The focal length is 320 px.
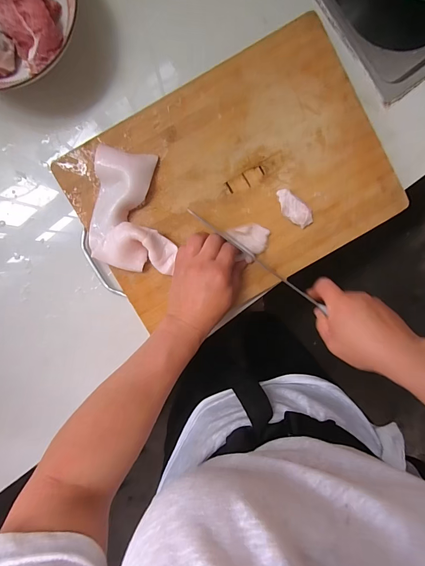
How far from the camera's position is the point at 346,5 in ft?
2.122

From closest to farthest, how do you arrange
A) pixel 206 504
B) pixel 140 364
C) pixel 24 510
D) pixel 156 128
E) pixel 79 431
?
pixel 206 504, pixel 24 510, pixel 79 431, pixel 140 364, pixel 156 128

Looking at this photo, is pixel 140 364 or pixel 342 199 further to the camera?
pixel 342 199

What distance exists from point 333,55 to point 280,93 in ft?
0.263

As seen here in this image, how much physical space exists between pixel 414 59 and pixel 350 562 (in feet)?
1.845

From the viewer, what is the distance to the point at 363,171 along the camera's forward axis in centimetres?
42.6

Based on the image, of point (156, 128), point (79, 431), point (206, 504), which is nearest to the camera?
point (206, 504)

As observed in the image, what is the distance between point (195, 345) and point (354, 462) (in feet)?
0.617

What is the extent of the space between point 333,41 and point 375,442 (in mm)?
504

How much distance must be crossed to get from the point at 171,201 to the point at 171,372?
0.218 m

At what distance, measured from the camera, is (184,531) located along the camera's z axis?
19.0 centimetres

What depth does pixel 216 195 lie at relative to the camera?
0.431m

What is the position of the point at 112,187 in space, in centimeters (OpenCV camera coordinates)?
(-12.5, -12.0, 40.8)

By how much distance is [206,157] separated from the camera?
425 millimetres

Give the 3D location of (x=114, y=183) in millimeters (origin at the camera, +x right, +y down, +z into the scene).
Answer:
(-122, -125, 407)

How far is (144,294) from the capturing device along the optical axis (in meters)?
0.436

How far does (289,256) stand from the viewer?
1.443 feet

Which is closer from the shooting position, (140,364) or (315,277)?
(140,364)

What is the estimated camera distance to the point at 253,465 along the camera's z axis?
255 mm

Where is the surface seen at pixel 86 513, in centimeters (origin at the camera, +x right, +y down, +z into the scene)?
(-10.1, 18.5, 25.9)

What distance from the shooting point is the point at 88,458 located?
0.914 feet

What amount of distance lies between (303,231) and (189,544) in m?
0.358
